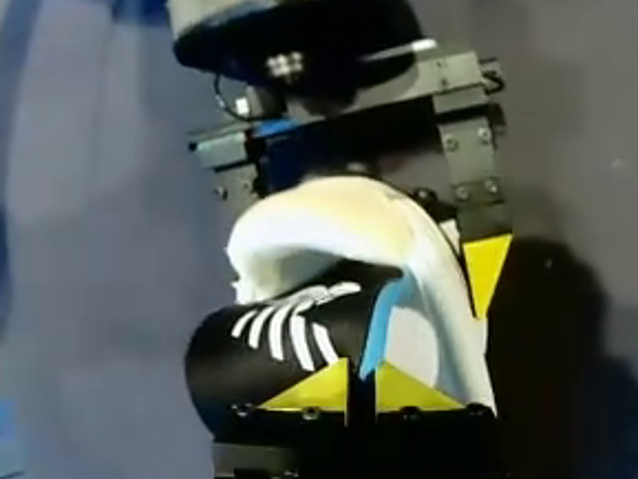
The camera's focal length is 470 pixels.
Looking at this photo, what's the depth of the surface at (x=484, y=190), in cm? Return JSON.
Answer: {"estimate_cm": 17.0}
Give the depth of the surface at (x=250, y=14) relative to the camera. I need it in cm. Return JSON.
Answer: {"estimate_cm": 10.7}
How far back from the lens is the surface at (x=18, y=193), in cm? Return JSON.
Answer: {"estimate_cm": 36.8}
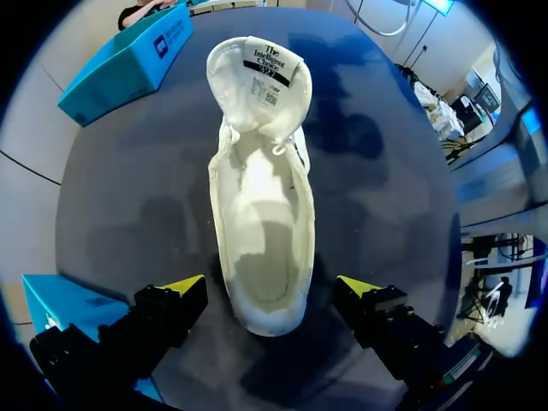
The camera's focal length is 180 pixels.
Looking at this photo, what's the depth of the surface at (x=194, y=245), in cm? Return JSON.
Answer: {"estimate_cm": 21.2}
Give the depth of the surface at (x=343, y=162) relative to the camera. I need it in cm. Return JSON.
Answer: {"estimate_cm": 24.1}
How far back from the lens is the surface at (x=318, y=250), in cm? Return JSON.
Answer: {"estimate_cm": 21.6}
